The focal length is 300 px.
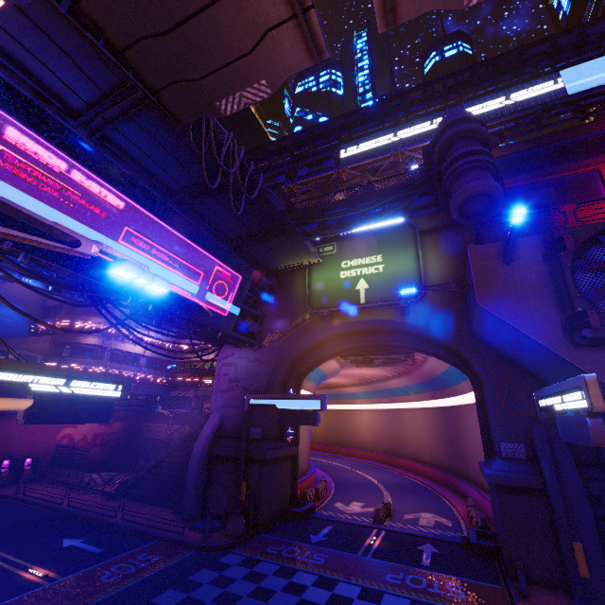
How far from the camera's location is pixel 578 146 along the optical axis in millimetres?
32906

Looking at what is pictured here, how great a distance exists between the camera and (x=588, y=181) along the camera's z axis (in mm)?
31250

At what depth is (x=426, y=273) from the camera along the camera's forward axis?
18.8m

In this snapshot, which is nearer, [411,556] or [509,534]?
[509,534]

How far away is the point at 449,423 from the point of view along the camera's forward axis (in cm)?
3106

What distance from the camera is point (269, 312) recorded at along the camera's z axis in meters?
22.8

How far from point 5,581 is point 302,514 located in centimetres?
1429

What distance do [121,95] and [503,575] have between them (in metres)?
24.1

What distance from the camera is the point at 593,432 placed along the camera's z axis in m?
7.36

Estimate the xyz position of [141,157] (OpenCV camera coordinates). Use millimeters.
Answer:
(-6485, -5839, 12172)

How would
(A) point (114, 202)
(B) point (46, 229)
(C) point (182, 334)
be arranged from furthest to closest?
1. (C) point (182, 334)
2. (A) point (114, 202)
3. (B) point (46, 229)

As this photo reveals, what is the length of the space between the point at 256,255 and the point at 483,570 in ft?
64.3

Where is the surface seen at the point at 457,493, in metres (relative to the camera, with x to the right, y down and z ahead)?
(14.03, 17.37, 27.45)

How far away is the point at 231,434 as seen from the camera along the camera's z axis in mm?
20734

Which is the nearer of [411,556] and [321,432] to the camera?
[411,556]

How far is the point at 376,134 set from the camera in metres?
42.5

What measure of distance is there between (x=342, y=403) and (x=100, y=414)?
163 ft

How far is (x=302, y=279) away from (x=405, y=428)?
30316 mm

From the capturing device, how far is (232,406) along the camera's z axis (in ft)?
70.4

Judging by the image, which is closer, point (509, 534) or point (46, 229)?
point (46, 229)

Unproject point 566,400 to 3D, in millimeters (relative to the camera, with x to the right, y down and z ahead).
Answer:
(7697, 2850, 8812)

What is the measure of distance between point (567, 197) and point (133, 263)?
42.1m

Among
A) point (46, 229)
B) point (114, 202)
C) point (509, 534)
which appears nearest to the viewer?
point (46, 229)
